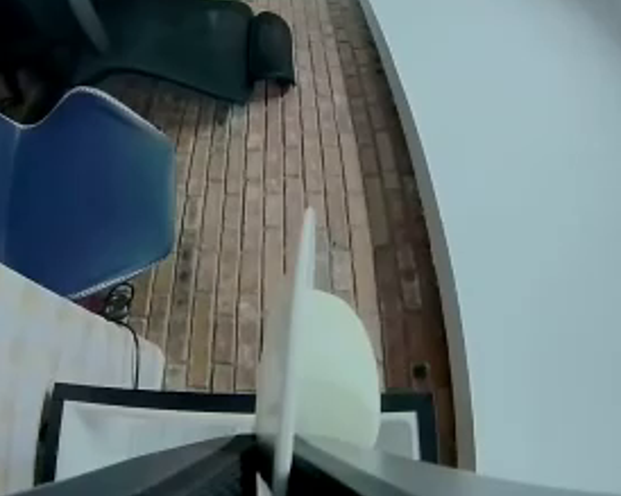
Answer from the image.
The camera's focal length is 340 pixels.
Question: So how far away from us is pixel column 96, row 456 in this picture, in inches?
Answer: 13.2 in.

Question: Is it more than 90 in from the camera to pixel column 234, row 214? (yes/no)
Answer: No.

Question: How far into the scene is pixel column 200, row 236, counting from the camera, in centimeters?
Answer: 90.9 cm.

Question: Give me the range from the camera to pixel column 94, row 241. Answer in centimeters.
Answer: 59.7 cm.

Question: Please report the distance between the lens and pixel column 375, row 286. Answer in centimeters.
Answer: 86.0 cm.

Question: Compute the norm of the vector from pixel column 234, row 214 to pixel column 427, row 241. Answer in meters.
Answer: 0.537 m.

